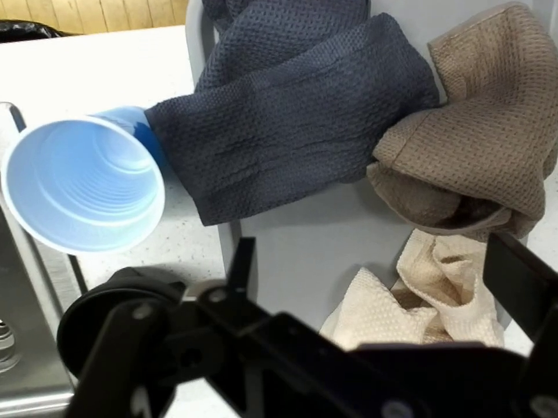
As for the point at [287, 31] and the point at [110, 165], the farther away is the point at [110, 165].
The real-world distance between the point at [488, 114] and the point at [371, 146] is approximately 87 mm.
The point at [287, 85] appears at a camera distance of 330 mm.
